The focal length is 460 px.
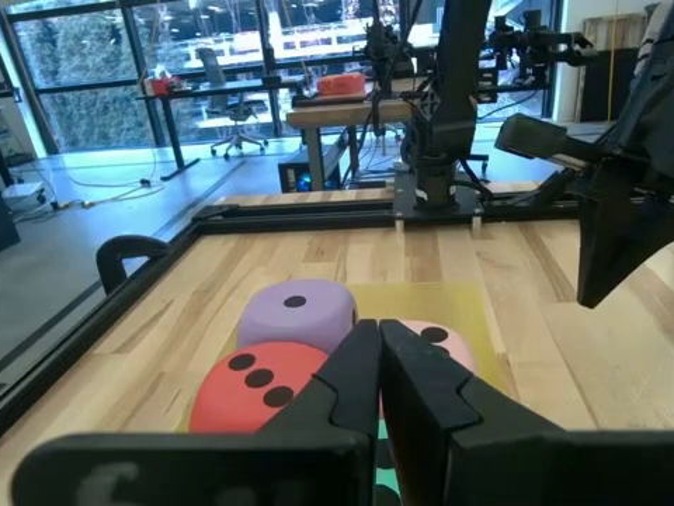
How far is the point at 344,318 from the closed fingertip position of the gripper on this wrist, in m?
0.220

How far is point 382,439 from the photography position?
213 mm

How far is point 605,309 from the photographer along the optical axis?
42.7 cm

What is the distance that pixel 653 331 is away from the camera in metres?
0.392

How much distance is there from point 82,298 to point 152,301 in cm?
216.7

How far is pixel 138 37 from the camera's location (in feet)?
13.931

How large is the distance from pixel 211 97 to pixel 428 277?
14.830 ft

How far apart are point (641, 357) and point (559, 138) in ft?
0.715

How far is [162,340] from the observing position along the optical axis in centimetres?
45.9

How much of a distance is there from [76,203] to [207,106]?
1.559m

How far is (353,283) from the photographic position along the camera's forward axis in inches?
20.78

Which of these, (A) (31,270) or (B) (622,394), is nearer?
(B) (622,394)

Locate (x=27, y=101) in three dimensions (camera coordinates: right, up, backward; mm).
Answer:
(-3182, 1551, -4679)

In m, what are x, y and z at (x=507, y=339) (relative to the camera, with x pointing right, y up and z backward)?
(0.153, -0.077, -0.404)

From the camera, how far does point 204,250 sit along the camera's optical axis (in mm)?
655

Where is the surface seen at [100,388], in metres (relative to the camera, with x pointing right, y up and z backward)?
(-0.209, -0.120, -0.401)

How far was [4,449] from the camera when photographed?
1.134 feet

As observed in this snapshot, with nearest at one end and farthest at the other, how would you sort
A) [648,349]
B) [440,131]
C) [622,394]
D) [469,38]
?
[622,394]
[648,349]
[469,38]
[440,131]

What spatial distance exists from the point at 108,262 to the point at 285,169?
6.461 ft

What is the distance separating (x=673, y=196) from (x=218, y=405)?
0.933ft

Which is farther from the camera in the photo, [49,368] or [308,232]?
[308,232]

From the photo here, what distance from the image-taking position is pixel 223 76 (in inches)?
165.40

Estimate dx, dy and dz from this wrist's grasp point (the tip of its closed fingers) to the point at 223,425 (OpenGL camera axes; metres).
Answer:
(-0.070, -0.070, -0.128)

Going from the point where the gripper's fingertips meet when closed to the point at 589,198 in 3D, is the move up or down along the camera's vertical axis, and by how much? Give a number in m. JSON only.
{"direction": "up", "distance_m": 0.054}

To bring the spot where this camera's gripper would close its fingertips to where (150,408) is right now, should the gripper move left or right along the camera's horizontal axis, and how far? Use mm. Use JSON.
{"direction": "left", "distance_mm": 164}

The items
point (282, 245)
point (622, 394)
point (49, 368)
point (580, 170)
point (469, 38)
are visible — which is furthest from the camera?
point (282, 245)

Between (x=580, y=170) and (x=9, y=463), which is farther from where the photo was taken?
(x=9, y=463)
